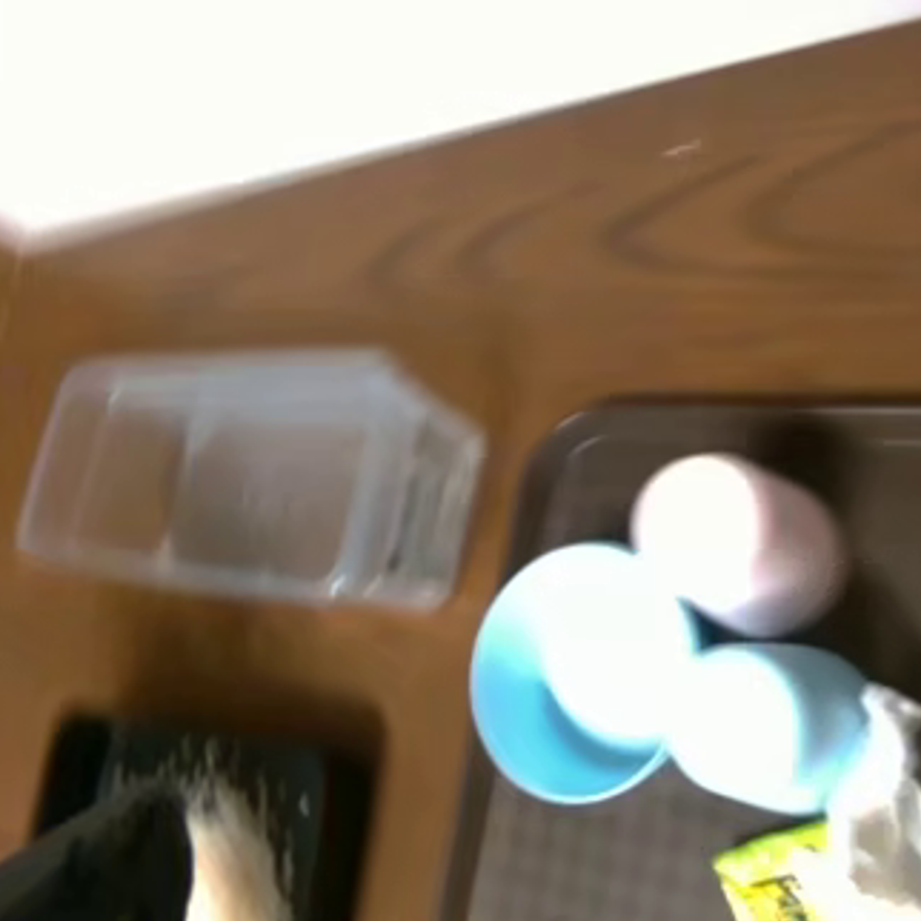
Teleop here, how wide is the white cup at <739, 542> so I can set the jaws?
6.6 cm
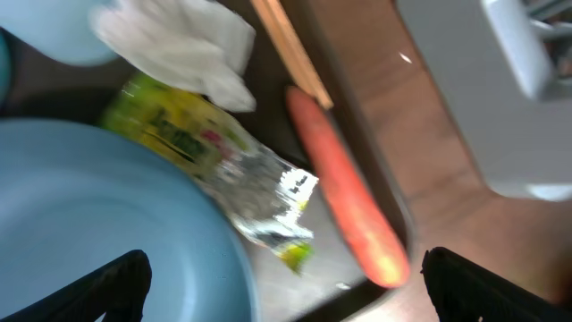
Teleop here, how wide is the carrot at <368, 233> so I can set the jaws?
2.5 cm
